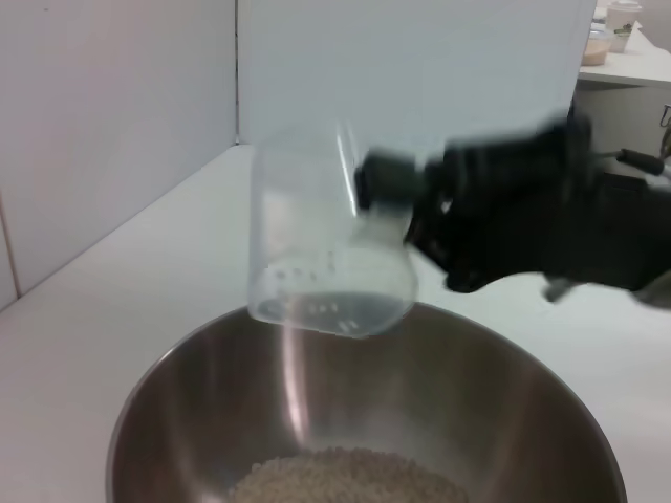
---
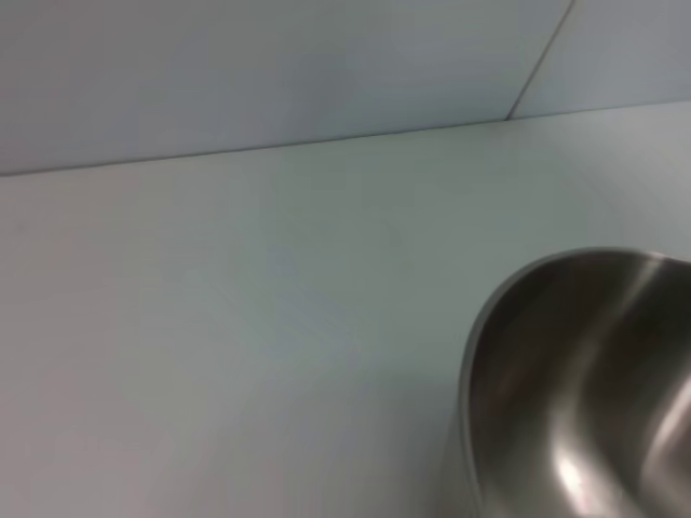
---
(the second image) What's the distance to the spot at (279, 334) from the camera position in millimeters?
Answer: 306 millimetres
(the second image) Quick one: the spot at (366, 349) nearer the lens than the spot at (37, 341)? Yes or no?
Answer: no
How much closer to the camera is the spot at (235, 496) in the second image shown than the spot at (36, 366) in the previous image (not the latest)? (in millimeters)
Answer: 196 millimetres
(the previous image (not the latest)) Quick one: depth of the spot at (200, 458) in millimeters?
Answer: 339 millimetres
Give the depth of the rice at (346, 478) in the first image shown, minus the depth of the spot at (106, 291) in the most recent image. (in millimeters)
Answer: 71 millimetres
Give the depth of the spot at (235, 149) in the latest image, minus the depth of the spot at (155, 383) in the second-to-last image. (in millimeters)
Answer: 82 millimetres
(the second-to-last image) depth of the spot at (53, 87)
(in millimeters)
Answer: 491 millimetres
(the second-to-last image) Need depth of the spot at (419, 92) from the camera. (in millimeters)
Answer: 737 millimetres
